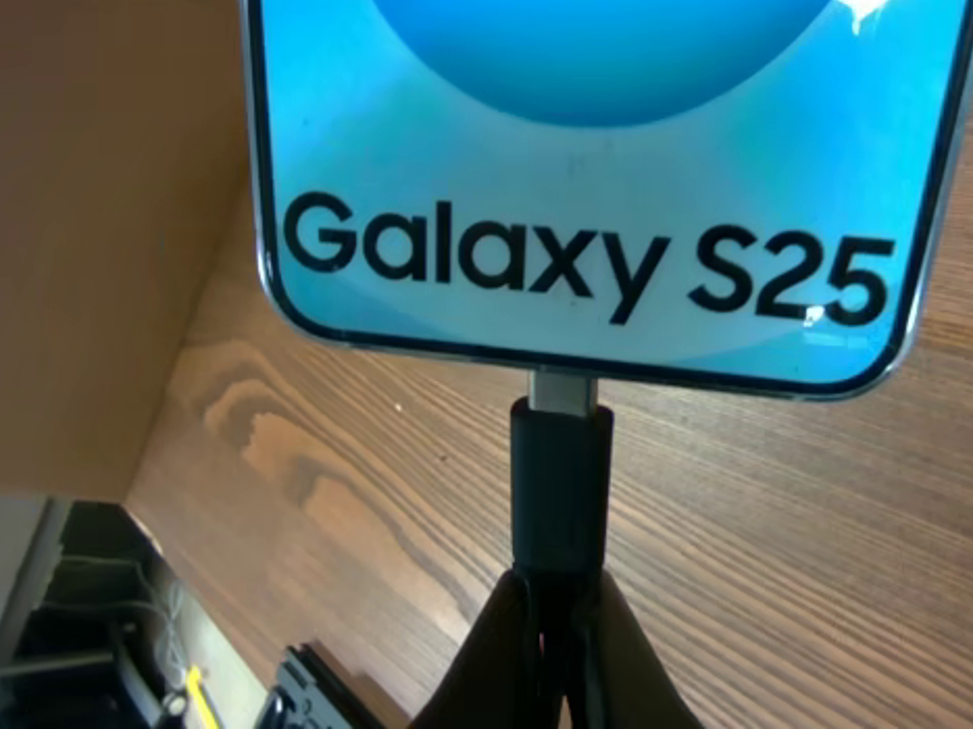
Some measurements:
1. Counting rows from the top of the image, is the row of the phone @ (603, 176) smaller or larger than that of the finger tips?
Smaller.
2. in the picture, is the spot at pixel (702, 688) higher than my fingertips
No.
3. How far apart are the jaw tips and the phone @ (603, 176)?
2 in.
